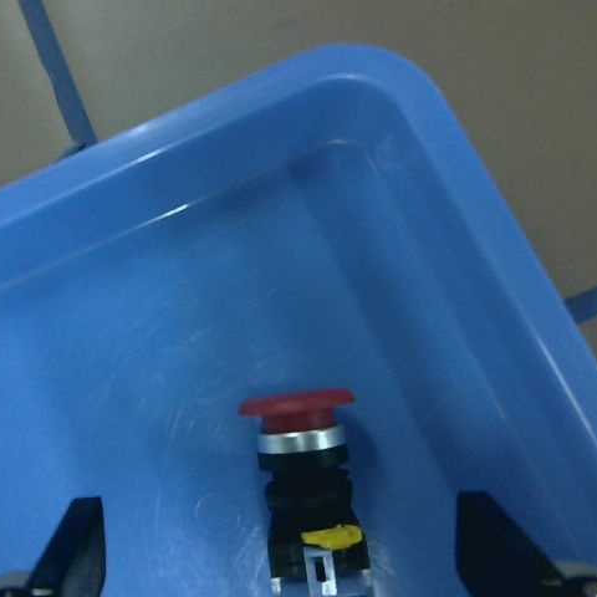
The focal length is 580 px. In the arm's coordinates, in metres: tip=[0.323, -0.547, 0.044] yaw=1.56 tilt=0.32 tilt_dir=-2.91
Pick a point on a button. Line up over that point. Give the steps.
Button: pixel (302, 464)
Where the gripper would land: (276, 497)
Gap right in the image ≈ 0.008 m
Gap up in the image ≈ 0.010 m
Image right, in the arm's axes = (cos(yaw), sin(yaw)) = (cos(1.56), sin(1.56)) = (0.011, 1.000)
Image up, in the arm's axes = (-sin(yaw), cos(yaw)) = (-1.000, 0.011)
Move = gap right · image right + gap up · image up = 0.008 · (0.011, 1.000) + 0.010 · (-1.000, 0.011) = (-0.010, 0.008) m
Target = tip + move = (0.323, -0.547) + (-0.010, 0.008) = (0.313, -0.539) m
Length of the move = √((-0.010)² + 0.008²) = 0.013 m
Already lined up (within 0.02 m)? 0.013 < 0.02, so yes
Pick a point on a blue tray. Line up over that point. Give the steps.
Blue tray: pixel (141, 163)
Where the gripper would land: (276, 497)
Gap right in the image ≈ -0.044 m
Gap up in the image ≈ 0.113 m
Image right, in the arm's axes = (cos(yaw), sin(yaw)) = (cos(1.56), sin(1.56)) = (0.011, 1.000)
Image up, in the arm's axes = (-sin(yaw), cos(yaw)) = (-1.000, 0.011)
Move = gap right · image right + gap up · image up = -0.044 · (0.011, 1.000) + 0.113 · (-1.000, 0.011) = (-0.113, -0.043) m
Target = tip + move = (0.323, -0.547) + (-0.113, -0.043) = (0.210, -0.590) m
Length of the move = √((-0.113)² + (-0.043)²) = 0.121 m
Already lined up (within 0.02 m)? 0.121 ≥ 0.02, so no
